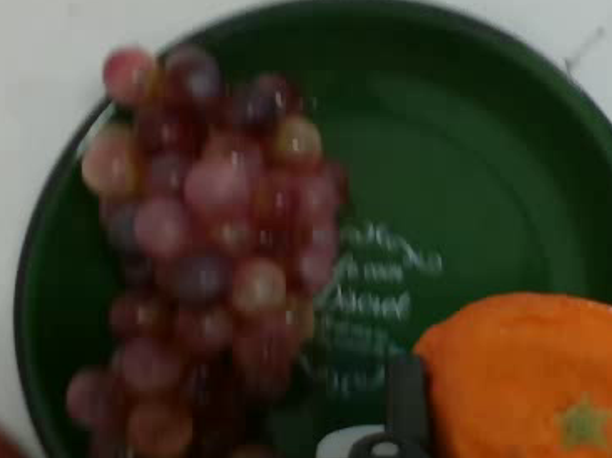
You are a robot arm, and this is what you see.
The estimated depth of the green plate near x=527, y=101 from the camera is 36.3 cm.
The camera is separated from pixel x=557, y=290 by 35.7 cm.
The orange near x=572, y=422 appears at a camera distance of 15.7 cm.
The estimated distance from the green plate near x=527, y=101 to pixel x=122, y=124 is 14.5 cm.
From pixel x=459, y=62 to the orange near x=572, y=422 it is 23.5 cm.
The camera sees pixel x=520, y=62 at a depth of 35.9 cm.
